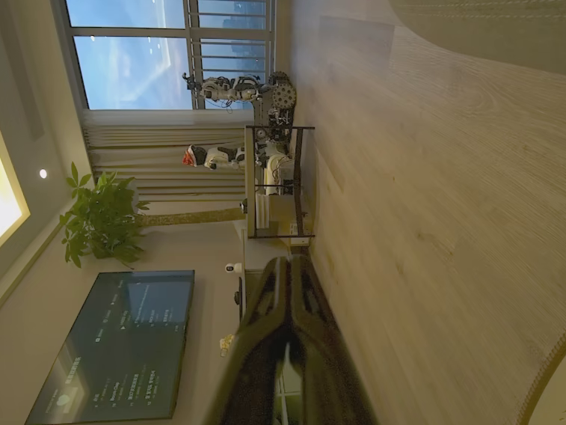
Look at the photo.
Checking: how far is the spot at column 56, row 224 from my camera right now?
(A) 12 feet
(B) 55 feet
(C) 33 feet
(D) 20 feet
A

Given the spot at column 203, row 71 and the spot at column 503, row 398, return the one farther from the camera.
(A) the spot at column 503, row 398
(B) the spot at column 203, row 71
B

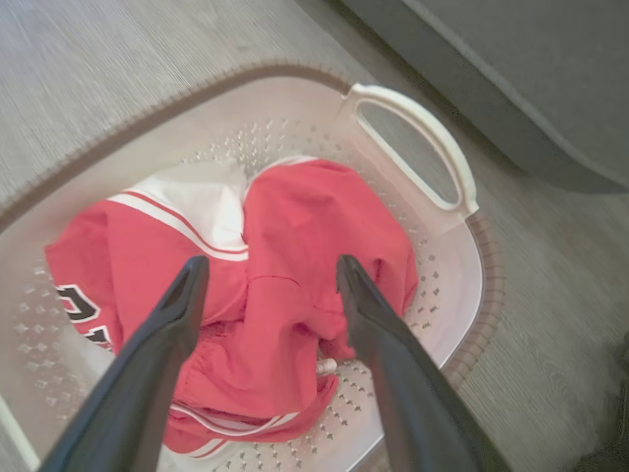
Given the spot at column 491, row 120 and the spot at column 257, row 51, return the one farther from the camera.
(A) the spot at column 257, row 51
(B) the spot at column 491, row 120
A

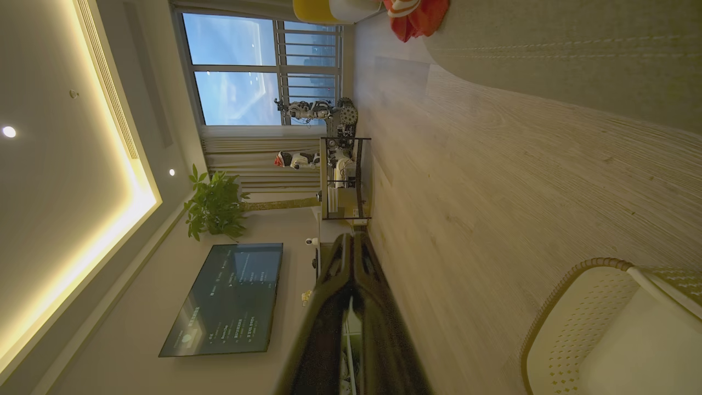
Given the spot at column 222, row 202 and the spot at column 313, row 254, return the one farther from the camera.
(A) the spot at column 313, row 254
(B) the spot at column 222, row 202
B

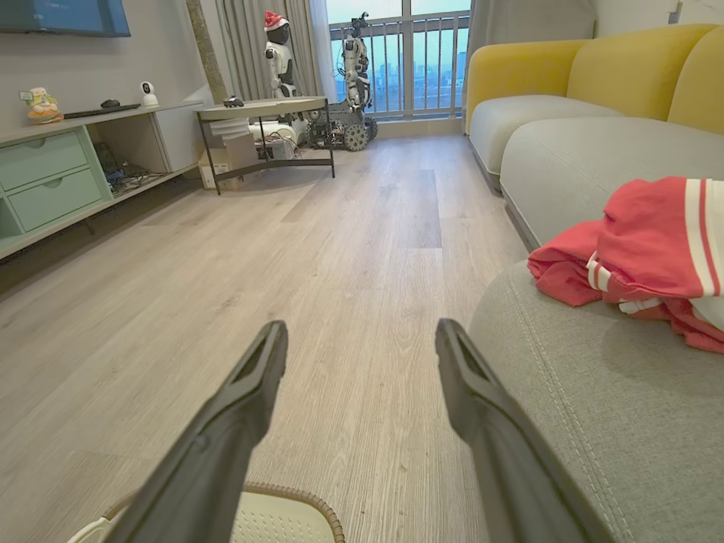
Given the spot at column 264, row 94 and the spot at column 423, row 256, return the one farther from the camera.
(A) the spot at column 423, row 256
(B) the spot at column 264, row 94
B

